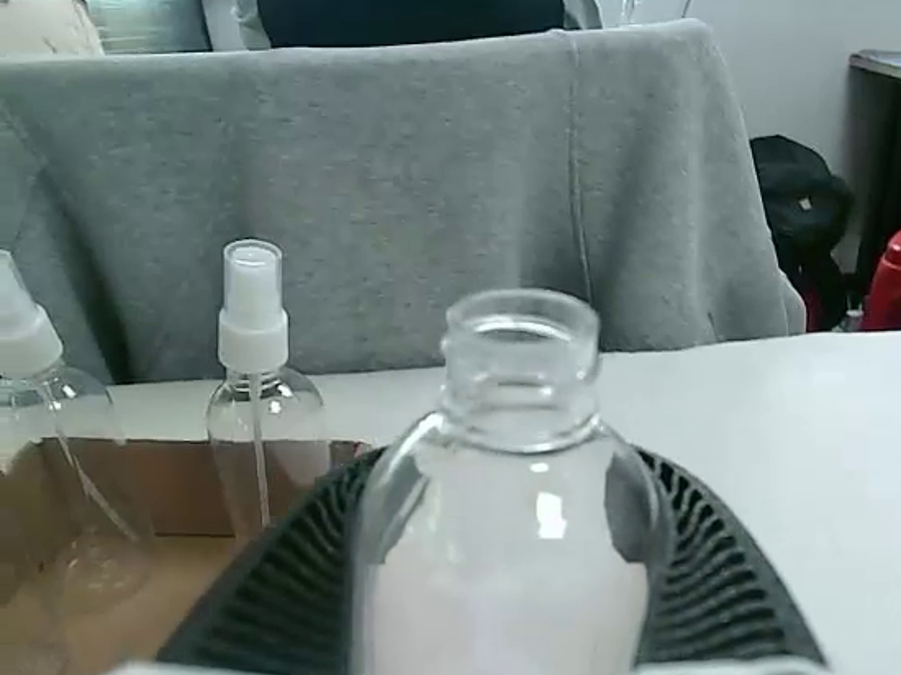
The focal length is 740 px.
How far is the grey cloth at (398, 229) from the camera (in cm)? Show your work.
Actual size ≈ 19.2 cm
Endpoints: (388, 50), (406, 365)
Apparent size = √((406 − 388)² + (365 − 50)²) = 316 px
Distance from the camera = focal length × actual size / apparent size = 740 × 19.2 / 316 = 45.0 cm
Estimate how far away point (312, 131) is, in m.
0.42
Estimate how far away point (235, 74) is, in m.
0.41
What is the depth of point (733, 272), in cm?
48.6
